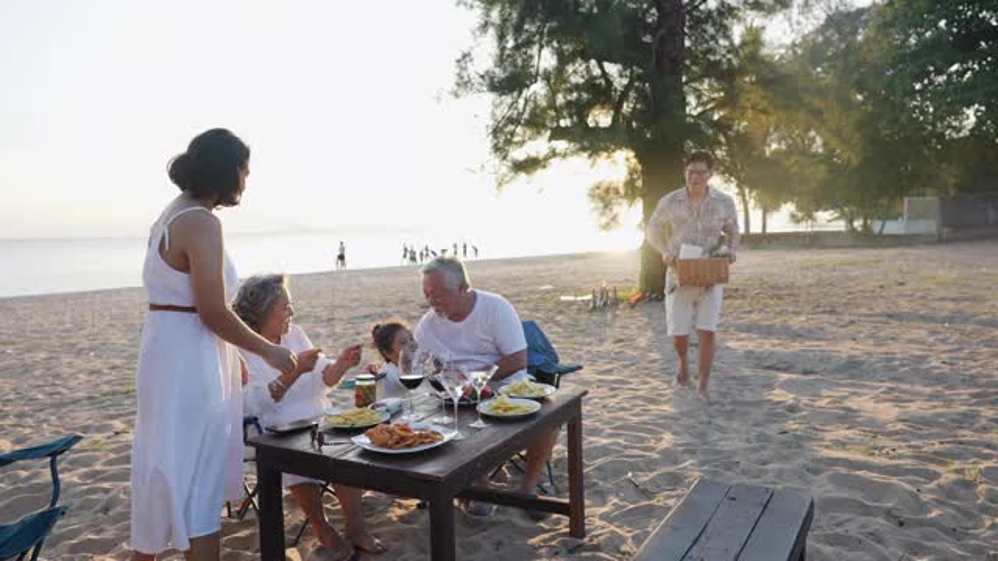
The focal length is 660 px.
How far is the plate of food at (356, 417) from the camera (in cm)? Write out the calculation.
Endpoints: (323, 420), (389, 415)
Real span ~ 26.9 cm
Apparent span = sqrt((389 - 323)**2 + (420 - 415)**2) = 66 px
Depth = focal length * real span / apparent span = 660 * 26.9 / 66 = 269.0 cm
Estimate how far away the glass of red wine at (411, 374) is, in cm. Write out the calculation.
Endpoints: (409, 342), (414, 421)
Real span ~ 33.5 cm
Apparent span = sqrt((414 - 409)**2 + (421 - 342)**2) = 79 px
Depth = focal length * real span / apparent span = 660 * 33.5 / 79 = 279.9 cm
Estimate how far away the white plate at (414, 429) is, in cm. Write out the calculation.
Endpoints: (351, 438), (456, 438)
Real span ~ 37.7 cm
Apparent span = 456 - 351 = 105 px
Depth = focal length * real span / apparent span = 660 * 37.7 / 105 = 237.0 cm
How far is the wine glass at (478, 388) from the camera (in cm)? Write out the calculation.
Endpoints: (493, 366), (477, 426)
Real span ~ 26.7 cm
Apparent span = sqrt((493 - 477)**2 + (426 - 366)**2) = 62 px
Depth = focal length * real span / apparent span = 660 * 26.7 / 62 = 284.2 cm
